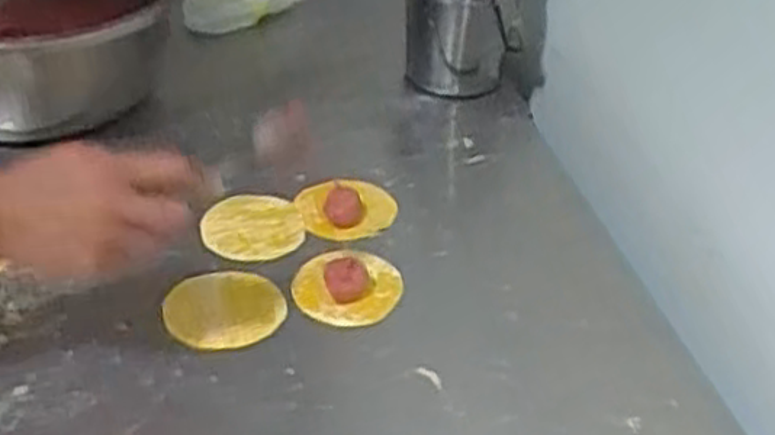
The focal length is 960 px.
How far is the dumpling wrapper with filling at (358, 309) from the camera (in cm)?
73.3
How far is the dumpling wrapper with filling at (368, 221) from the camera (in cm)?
83.1
